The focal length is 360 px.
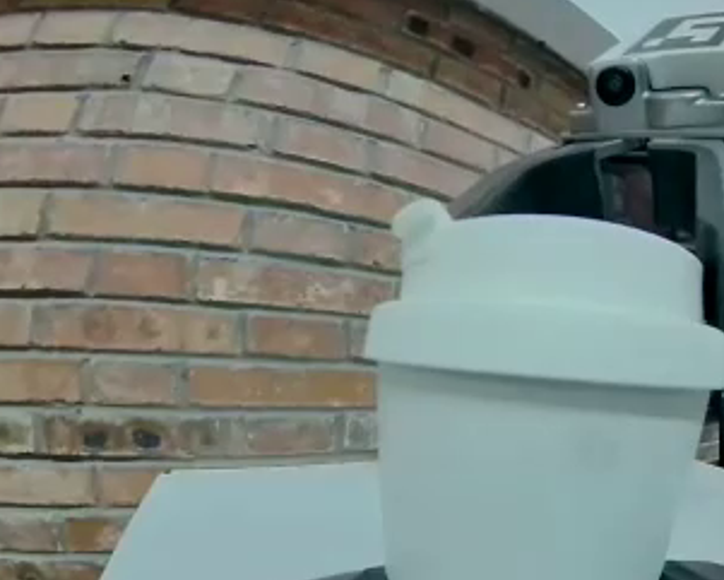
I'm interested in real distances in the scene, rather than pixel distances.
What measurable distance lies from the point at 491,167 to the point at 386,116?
169mm

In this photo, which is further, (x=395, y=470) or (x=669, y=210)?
(x=669, y=210)

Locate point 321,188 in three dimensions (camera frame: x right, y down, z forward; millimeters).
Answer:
(-52, -122, 478)

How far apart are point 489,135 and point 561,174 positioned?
45.6cm

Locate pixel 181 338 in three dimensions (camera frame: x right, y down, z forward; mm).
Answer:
(-203, 45, 427)

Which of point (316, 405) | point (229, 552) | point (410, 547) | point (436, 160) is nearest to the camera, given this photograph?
point (410, 547)

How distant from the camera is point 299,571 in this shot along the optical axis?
0.751 ft

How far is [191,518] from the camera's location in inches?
11.94

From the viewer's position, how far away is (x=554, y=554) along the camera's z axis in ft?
0.137

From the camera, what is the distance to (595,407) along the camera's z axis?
0.041 m

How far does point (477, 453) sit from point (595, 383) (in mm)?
21

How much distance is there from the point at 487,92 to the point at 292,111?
0.287 metres

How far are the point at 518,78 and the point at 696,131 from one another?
0.553 metres

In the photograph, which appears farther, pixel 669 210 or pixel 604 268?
pixel 669 210

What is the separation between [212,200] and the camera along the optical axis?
1.474 feet

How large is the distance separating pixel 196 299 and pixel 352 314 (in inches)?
7.05

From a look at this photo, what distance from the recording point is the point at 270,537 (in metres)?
0.276

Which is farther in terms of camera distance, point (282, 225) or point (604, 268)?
point (282, 225)

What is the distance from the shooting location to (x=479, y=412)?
0.163 feet

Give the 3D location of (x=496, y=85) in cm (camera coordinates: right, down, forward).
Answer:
(18.4, -33.7, 55.1)

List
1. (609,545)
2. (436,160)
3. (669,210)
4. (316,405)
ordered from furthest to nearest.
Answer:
(436,160)
(316,405)
(669,210)
(609,545)

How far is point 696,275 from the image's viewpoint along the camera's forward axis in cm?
5.2

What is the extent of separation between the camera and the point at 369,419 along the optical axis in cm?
46.5
